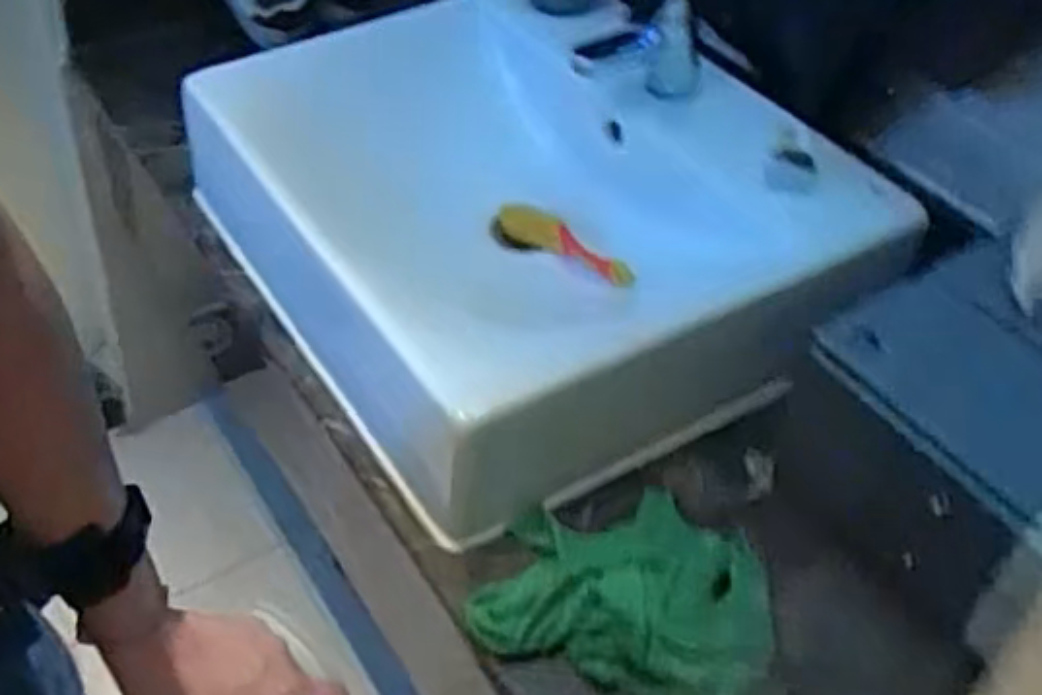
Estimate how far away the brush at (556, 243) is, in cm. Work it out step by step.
Opposite edges: (489, 223), (633, 275)
Physical size parallel to the image plane ≈ 12.6 cm
Size in pixels = √((633 − 489)² + (275 − 223)²) = 153 px
Focal length ≈ 1110 px
Distance = focal length × physical size / size in pixels = 1110 × 12.6 / 153 = 91.4 cm
